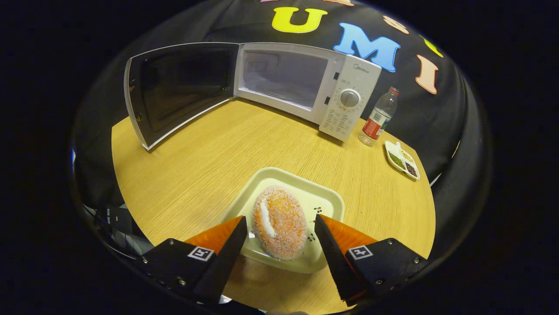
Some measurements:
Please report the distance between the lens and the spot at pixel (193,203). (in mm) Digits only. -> 169
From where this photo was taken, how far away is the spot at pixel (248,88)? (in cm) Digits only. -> 40
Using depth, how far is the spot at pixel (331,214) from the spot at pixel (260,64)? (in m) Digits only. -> 0.45
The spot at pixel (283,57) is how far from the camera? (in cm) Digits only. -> 28
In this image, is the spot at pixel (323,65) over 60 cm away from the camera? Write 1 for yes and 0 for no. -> 0
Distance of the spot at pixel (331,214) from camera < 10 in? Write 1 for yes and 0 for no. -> 1
